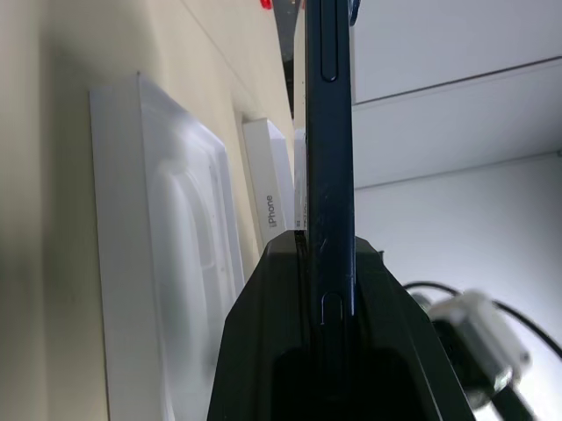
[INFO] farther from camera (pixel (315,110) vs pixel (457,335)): Pixel (457,335).
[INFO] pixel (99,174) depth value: 5.3 in.
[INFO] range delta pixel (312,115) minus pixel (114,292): -2.3 in.
